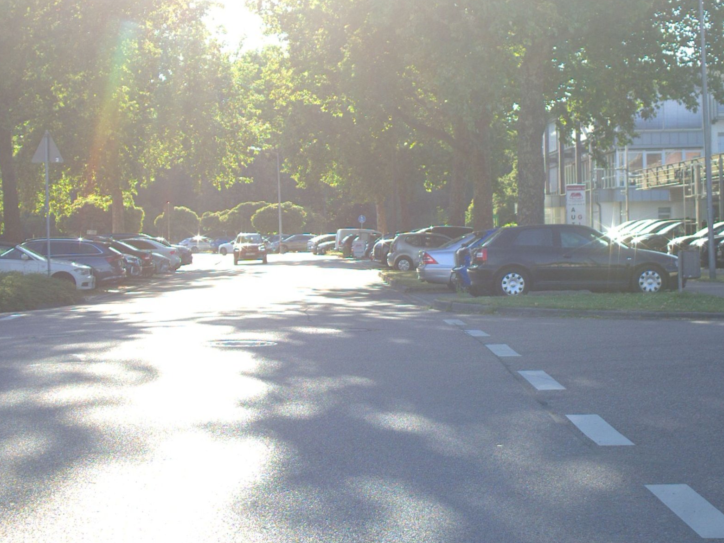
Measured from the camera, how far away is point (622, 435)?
37.7ft

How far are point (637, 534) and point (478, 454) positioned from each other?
262 centimetres

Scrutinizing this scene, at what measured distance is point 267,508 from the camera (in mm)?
8681

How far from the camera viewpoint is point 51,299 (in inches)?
1340

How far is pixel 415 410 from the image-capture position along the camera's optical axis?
12779 mm

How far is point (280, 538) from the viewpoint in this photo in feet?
26.1

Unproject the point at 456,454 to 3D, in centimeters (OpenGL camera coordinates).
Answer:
(63, -121, -1061)

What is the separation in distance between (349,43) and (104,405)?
4019 cm

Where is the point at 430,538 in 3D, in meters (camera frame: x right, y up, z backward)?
(0.34, -1.33, -7.97)

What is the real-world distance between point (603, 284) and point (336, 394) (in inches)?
642

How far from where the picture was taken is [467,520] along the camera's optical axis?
27.8 feet

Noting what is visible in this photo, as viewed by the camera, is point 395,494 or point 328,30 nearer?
point 395,494

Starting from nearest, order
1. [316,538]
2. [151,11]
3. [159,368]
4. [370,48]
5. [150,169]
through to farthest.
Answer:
1. [316,538]
2. [159,368]
3. [151,11]
4. [370,48]
5. [150,169]

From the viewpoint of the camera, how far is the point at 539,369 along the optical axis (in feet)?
52.4

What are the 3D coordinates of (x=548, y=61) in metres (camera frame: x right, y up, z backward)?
(5.01, 5.59, -42.64)

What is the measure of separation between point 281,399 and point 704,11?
2828cm

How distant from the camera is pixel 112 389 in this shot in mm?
13925

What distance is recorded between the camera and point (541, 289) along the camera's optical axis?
29.4 m

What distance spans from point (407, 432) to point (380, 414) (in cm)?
95

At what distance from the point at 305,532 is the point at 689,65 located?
38.7 m

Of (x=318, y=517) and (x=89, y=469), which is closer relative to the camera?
(x=318, y=517)

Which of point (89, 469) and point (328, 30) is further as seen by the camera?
point (328, 30)

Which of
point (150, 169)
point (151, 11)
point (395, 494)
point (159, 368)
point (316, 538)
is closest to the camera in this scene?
point (316, 538)
